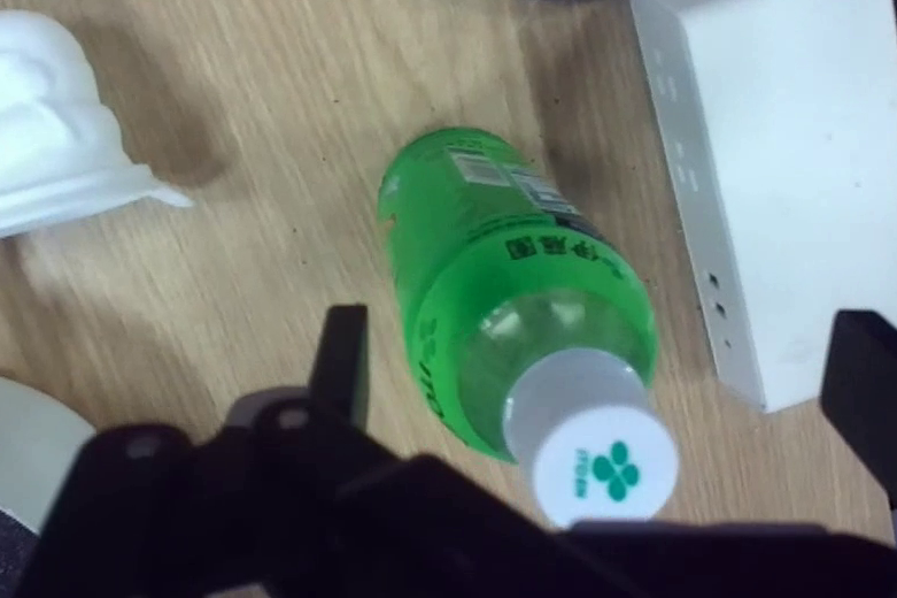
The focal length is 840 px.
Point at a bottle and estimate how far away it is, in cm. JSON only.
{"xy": [524, 299], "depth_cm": 20.0}
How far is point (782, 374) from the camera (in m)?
0.348
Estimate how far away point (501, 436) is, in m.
0.200
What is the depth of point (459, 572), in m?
0.081
